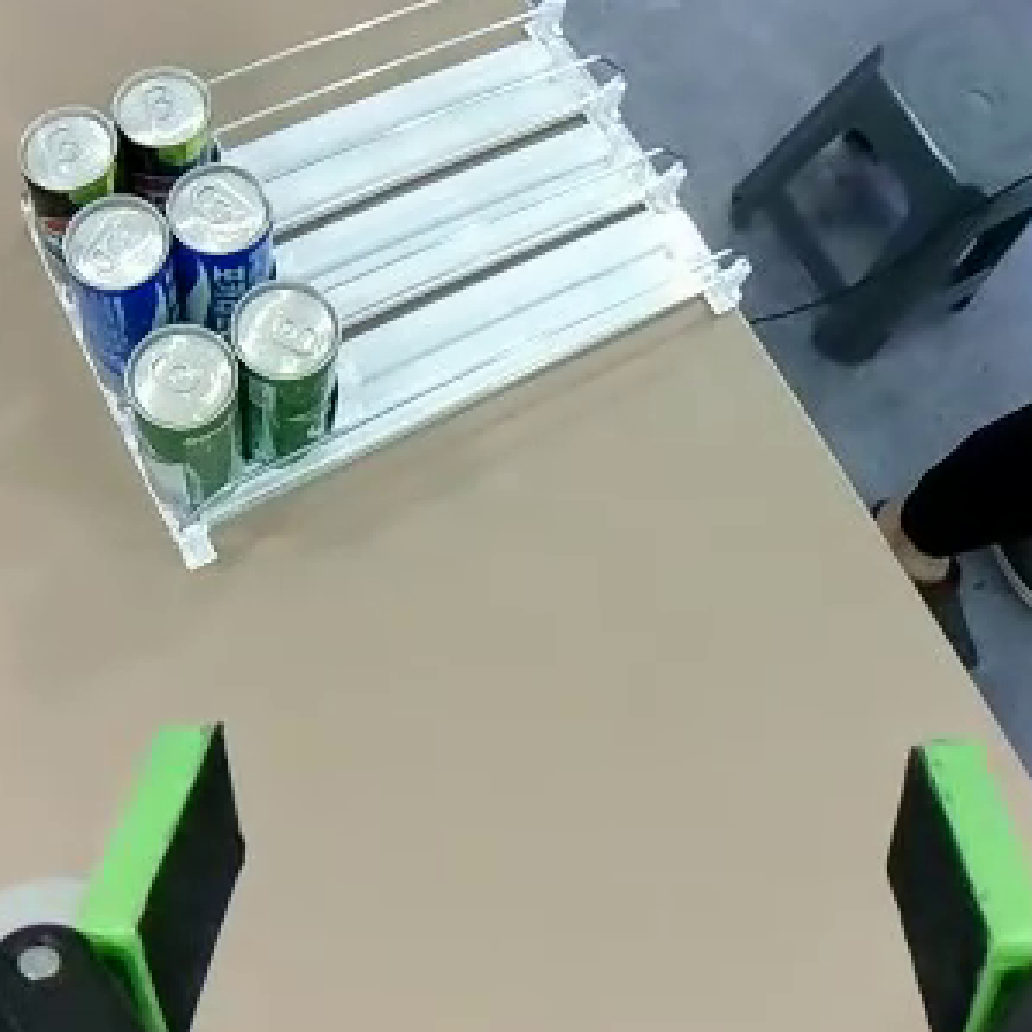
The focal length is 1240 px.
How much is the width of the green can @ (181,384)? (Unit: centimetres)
Best guess: 4.8 cm.

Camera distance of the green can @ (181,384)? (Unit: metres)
Somewhere near 0.549 m.

